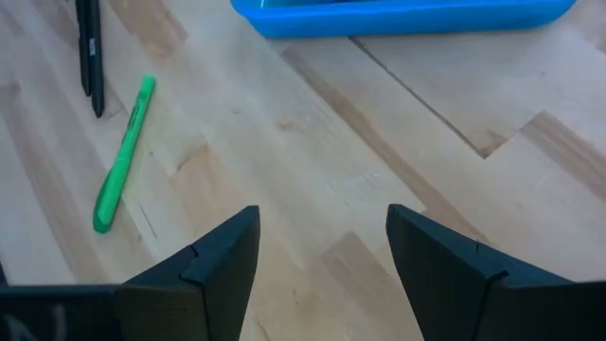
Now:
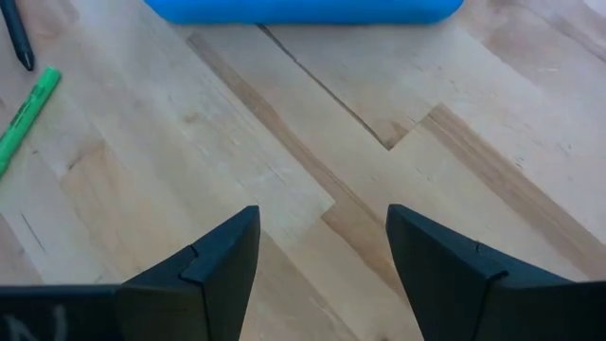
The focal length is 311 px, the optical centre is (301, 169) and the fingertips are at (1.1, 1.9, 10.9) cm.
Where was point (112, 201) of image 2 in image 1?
[215, 199]
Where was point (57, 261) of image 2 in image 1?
[167, 247]
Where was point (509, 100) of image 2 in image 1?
out of view
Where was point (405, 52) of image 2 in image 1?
[504, 59]
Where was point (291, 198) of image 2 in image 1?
[381, 202]
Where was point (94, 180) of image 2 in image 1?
[199, 179]
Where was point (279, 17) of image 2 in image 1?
[372, 29]
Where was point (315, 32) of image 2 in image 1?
[407, 42]
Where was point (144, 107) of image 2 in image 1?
[242, 115]
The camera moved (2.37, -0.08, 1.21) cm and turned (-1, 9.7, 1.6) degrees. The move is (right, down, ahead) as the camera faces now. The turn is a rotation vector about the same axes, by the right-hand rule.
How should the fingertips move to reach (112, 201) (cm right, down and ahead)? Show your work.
Same point in image 1: (215, 199)
Lens distortion: small
Corrected for the turn = (215, 199) rotated by (1, -9.7, -1.6) degrees = (156, 199)
Parallax in x = 156 - 112 = 44 px
Pixels from centre = 156 - 301 = -145 px
Depth = (focal length * move right - pixels from centre * move ahead) / parallax = (311 * 2.37 - (-145) * 1.21) / 44 = (737.07 - (-175.45)) / 44 = 912.52 / 44 = 20.7 cm
Right of the camera = (x - centre x) * depth / focal length = (112 - 301) * 20.7 / 311 = -12.6 cm
Down from the camera = (y - centre y) * depth / focal length = (201 - 169) * 20.7 / 311 = 2.1 cm
From the fingertips = (right, down, depth) - fingertips = (-12.6, 2.1, 20.7) - (1.1, 1.9, 10.9) = (-13.7, 0.2, 9.8) cm
Between the fingers? no
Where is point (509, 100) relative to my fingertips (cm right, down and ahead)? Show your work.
Same point in image 1: out of view, so can't triangulate
Estimated depth ≈ 18.0 cm
Right of the camera ≈ 12.2 cm
Down from the camera ≈ -4.0 cm
From the fingertips = (right, down, depth) - fingertips = (12.2, -4.0, 18.0) - (1.1, 1.9, 10.9) = (11.1, -5.9, 7.1) cm
Between the fingers? no
